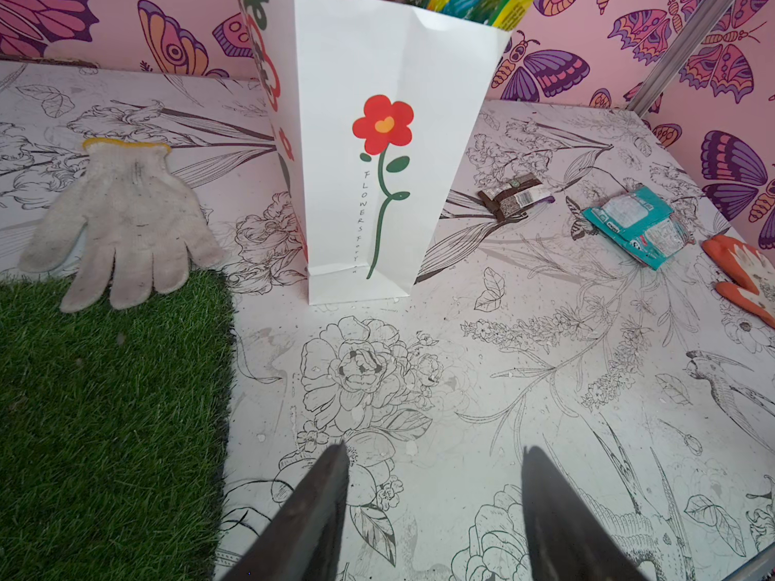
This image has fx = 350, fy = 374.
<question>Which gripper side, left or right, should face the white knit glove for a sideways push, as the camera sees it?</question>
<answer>left</answer>
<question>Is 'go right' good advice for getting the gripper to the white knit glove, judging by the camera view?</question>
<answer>no</answer>
